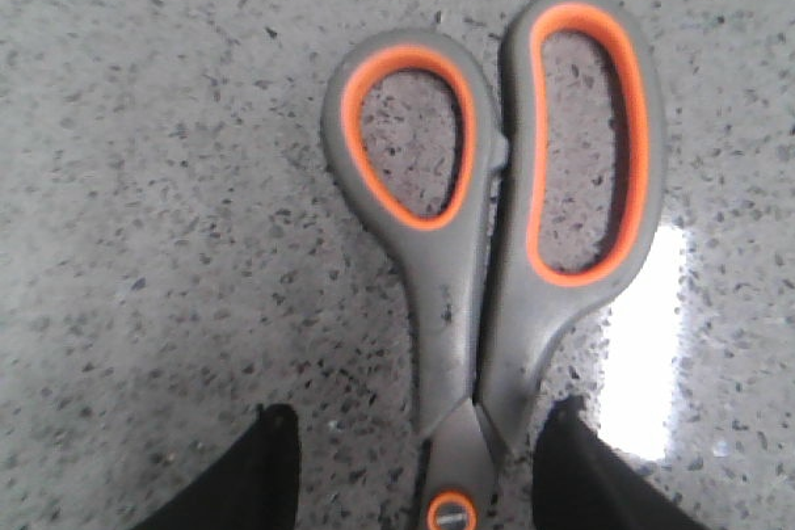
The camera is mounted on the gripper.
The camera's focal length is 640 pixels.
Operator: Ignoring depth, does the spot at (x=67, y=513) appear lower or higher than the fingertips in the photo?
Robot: In the photo, the spot at (x=67, y=513) appears lower than the fingertips.
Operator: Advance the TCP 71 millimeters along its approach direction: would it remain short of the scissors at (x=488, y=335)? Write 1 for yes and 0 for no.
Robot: 0
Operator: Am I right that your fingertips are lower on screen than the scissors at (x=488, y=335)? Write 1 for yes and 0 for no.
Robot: 1.
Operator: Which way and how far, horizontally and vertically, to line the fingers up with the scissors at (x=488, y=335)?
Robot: I'd say 16 millimeters to the right and 7 millimeters up.
